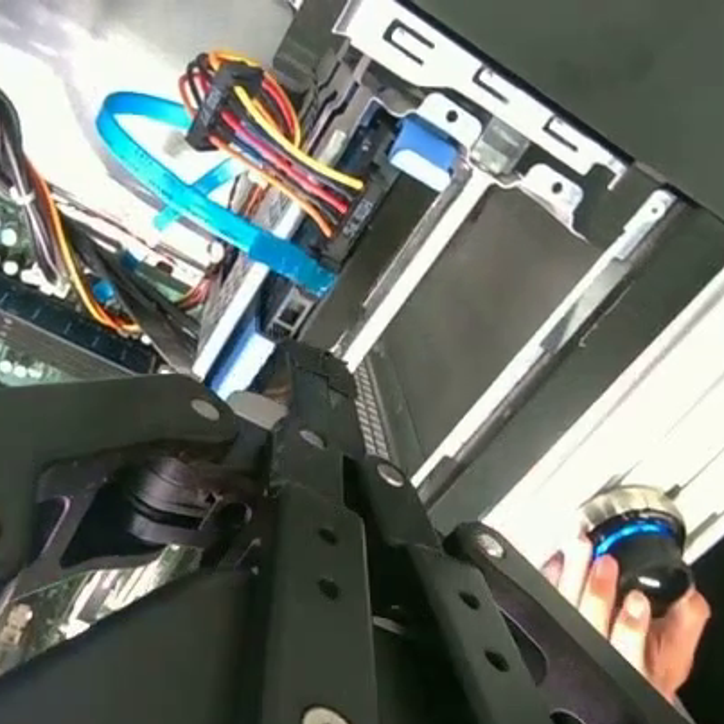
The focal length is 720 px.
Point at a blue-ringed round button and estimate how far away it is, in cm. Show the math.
Position in the image: (635, 541)
Edge pixels: (626, 485), (650, 606)
Span in the image = √((650 − 626)² + (606 − 485)²) = 123 px
Real span ≈ 7.5 cm
Distance = focal length × real span / span in the image = 720 × 7.5 / 123 = 43.9 cm
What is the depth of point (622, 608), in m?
0.426
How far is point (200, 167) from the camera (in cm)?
34.2
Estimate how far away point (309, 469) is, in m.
0.119
